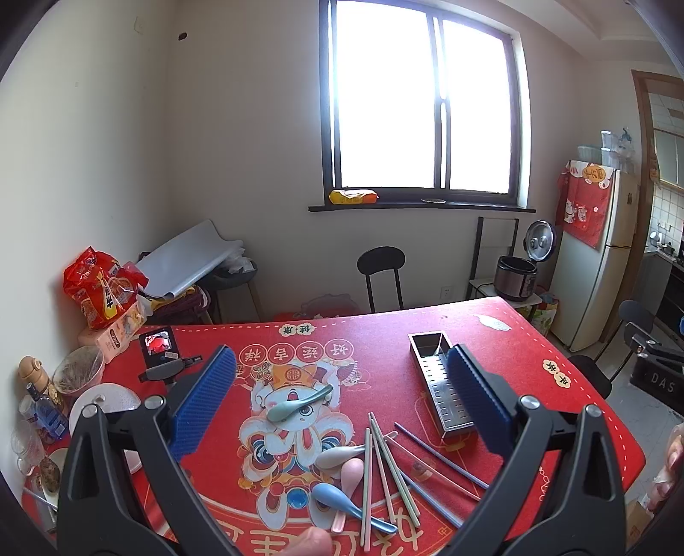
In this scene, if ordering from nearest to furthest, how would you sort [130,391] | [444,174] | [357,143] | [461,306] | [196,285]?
[130,391], [461,306], [196,285], [357,143], [444,174]

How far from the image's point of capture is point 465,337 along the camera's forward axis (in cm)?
65.9

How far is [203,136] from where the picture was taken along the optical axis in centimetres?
110.4

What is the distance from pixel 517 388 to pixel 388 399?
1.009 ft

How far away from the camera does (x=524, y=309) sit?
1445 mm

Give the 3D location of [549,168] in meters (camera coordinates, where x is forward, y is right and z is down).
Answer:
(1.380, 1.543, -0.788)

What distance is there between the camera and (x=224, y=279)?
1.106 m

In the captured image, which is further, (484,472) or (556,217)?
(556,217)

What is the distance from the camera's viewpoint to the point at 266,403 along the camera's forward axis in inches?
19.13

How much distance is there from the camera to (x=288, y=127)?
3.857ft

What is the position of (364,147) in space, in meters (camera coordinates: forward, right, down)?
(1.368, 0.130, -0.722)

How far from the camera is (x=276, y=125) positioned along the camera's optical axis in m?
1.161

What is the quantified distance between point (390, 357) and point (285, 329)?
305mm

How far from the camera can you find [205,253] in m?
1.122

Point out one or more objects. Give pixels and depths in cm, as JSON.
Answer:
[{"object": "scattered pastel chopsticks", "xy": [389, 460], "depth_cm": 35.4}, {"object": "perforated steel tray", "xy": [440, 385], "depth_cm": 51.5}]

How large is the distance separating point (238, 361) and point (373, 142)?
1310mm

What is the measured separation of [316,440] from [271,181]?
1203 mm
